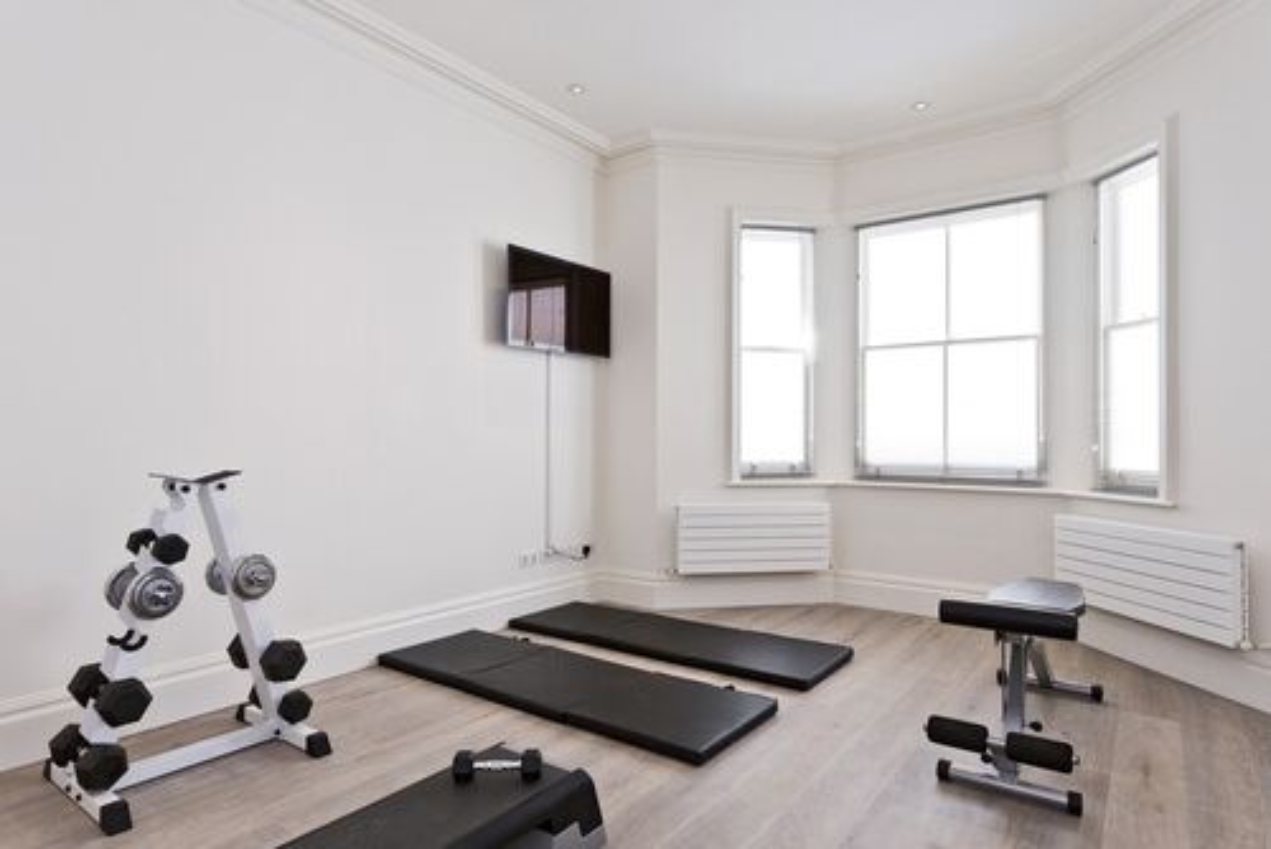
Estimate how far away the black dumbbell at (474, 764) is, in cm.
201.0
